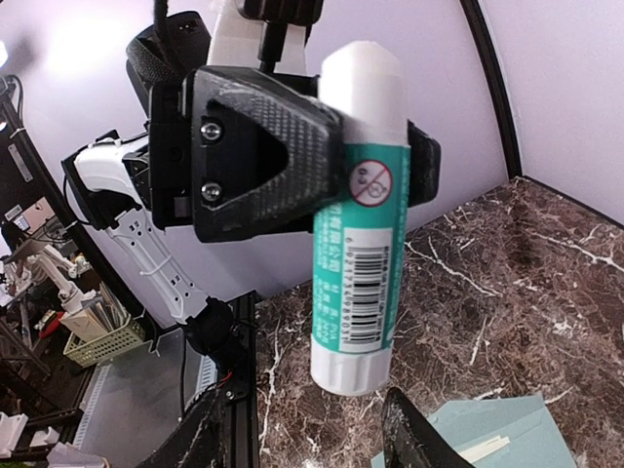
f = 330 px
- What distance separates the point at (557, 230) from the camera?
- In camera coordinates, the point at (557, 230) has a depth of 49 cm.
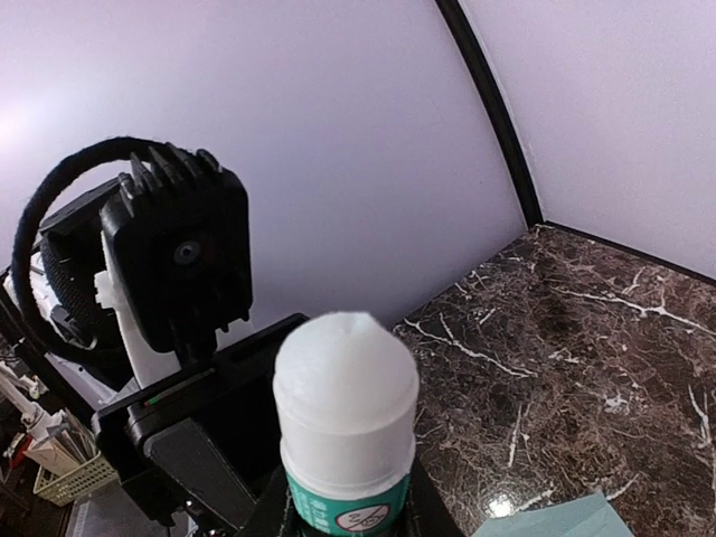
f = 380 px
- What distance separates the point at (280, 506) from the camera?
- In camera coordinates, the point at (280, 506) has a depth of 7 cm.
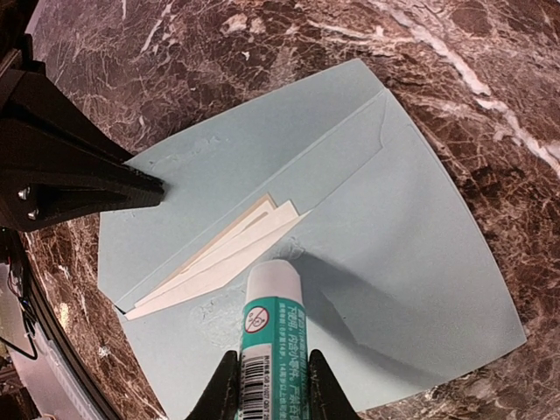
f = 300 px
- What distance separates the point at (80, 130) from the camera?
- In camera coordinates, the point at (80, 130) has a depth of 10 cm.
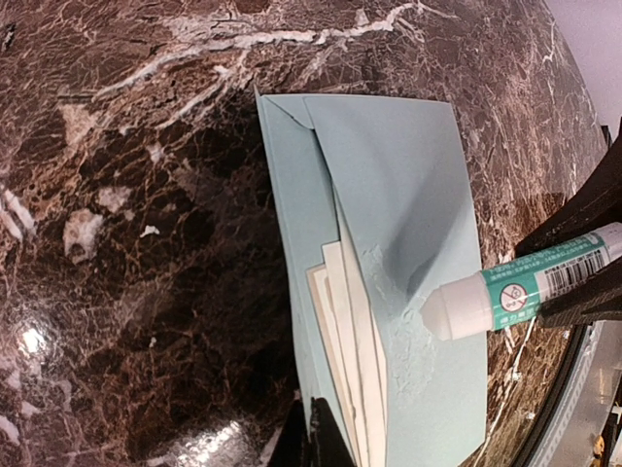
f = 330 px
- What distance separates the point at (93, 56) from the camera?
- In camera coordinates, the point at (93, 56) has a depth of 9 cm.
